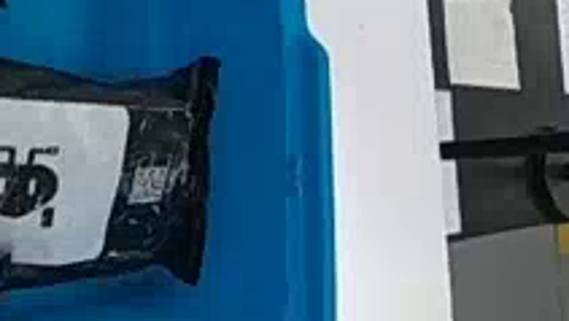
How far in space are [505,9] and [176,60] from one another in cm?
194.8

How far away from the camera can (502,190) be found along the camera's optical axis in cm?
189.2

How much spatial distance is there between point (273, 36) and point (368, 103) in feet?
0.46

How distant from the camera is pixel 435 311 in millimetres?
379

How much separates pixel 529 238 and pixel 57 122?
1.96 metres

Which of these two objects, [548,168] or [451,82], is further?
[548,168]

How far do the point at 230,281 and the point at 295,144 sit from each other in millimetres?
58

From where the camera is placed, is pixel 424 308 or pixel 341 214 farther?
pixel 424 308

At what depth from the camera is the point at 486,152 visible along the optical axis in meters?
1.47

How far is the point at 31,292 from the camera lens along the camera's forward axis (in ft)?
0.68

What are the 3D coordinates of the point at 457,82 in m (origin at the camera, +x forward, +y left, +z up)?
(1.760, -0.487, 0.228)

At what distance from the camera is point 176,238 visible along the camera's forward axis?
0.697 ft

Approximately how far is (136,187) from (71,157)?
0.03m

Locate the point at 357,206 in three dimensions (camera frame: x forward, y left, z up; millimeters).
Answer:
(334, -38, -25)

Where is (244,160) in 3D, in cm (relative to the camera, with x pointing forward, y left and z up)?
(22.0, 1.6, 0.0)

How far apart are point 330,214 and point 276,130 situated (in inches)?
1.38

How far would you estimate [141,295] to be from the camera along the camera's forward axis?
0.753 feet

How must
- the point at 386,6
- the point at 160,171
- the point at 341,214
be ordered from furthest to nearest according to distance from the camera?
the point at 386,6 > the point at 341,214 > the point at 160,171

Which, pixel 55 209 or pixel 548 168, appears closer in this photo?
pixel 55 209

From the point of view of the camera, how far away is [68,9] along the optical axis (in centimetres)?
22.1

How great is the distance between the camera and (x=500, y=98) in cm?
192.2

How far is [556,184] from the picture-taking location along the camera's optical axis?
207.6 cm

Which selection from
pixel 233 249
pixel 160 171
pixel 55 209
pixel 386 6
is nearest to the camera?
pixel 55 209
